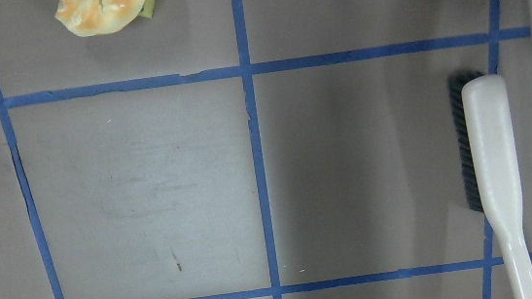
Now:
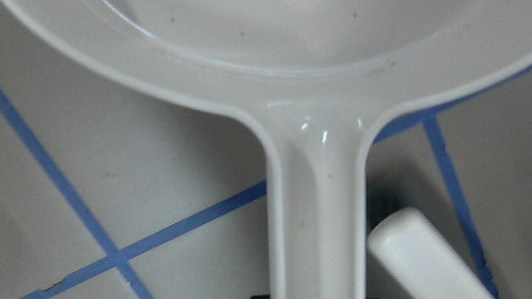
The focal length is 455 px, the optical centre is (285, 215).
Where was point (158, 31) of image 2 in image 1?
out of view
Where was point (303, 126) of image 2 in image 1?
out of view
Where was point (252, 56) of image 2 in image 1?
out of view
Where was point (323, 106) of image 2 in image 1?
out of view
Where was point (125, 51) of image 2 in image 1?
out of view
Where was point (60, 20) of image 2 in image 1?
out of view
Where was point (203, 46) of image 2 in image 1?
out of view
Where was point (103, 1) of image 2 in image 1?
out of view
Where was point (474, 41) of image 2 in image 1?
out of view
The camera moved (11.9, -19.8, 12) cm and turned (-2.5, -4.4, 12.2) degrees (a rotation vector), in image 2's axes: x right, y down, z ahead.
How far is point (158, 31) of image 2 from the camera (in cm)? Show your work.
In image 1: out of view, so can't triangulate
Depth ~ 18.7 cm
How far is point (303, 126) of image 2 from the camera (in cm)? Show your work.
In image 1: out of view, so can't triangulate
Depth ~ 15.1 cm
